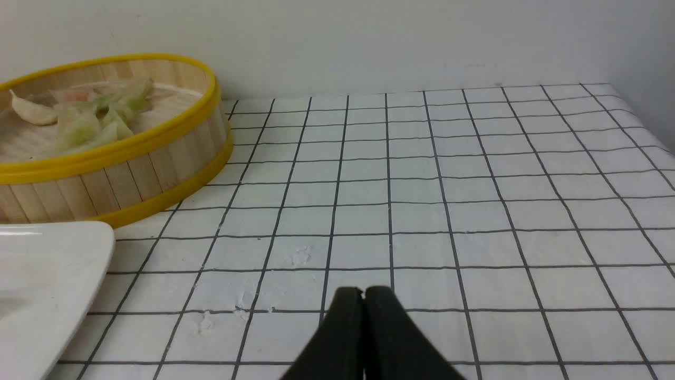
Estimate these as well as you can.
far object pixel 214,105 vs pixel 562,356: Pixel 214,105
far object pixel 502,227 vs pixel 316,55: Pixel 316,55
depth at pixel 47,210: 15.5 inches
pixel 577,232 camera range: 14.6 inches
